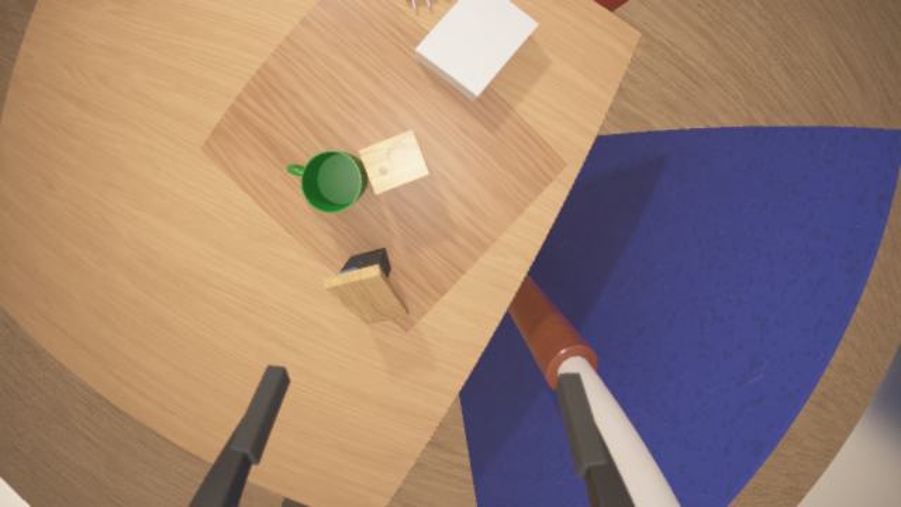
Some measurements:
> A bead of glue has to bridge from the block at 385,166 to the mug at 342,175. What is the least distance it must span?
0.7 cm
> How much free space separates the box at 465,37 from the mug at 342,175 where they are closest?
15.1 cm
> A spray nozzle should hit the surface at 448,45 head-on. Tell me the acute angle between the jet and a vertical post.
0 degrees
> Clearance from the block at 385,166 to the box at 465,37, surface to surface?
8.2 cm
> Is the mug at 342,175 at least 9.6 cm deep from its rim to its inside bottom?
no
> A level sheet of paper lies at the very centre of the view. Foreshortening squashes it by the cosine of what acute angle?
14 degrees
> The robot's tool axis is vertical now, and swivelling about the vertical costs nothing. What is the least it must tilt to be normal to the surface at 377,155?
0 degrees
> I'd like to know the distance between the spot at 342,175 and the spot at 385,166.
9.2 cm
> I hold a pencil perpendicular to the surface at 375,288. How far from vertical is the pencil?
51 degrees
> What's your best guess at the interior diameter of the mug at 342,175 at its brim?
7.0 cm
